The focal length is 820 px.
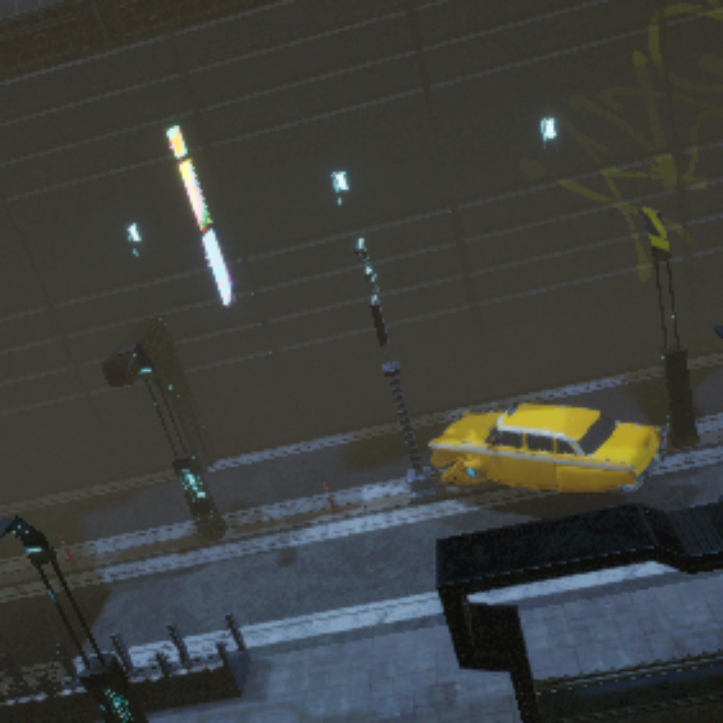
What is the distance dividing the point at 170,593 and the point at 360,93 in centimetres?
1338

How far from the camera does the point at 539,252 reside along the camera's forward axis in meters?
22.8

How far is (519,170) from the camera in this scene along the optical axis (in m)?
22.1

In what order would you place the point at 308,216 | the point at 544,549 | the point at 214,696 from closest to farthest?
the point at 544,549 < the point at 214,696 < the point at 308,216

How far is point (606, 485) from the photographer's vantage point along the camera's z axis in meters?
16.8

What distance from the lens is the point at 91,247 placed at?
2364cm

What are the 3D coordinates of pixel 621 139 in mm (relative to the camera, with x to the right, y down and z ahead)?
(6879, -5804, 21701)

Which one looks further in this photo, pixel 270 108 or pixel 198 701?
pixel 270 108

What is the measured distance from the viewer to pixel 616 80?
2118 cm

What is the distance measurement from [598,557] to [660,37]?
1522 centimetres

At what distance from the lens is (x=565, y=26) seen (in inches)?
811

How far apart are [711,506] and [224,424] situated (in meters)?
16.8

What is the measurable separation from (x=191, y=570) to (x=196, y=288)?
26.5 ft

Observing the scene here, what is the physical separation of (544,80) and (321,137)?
5.91 meters

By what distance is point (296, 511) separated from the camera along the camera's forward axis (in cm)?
2150

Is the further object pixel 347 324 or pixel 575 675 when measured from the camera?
pixel 347 324

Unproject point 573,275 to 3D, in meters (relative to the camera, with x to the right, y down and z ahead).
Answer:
(5.93, -2.36, 22.89)

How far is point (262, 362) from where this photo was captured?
24401 mm

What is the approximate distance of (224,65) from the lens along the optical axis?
70.3 feet

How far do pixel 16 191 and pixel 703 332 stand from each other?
19.7 metres

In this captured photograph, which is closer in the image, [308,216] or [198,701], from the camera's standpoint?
[198,701]

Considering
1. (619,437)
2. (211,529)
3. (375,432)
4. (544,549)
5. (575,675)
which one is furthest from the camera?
(375,432)

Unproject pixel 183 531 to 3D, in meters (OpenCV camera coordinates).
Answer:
(-4.77, 4.63, 22.04)
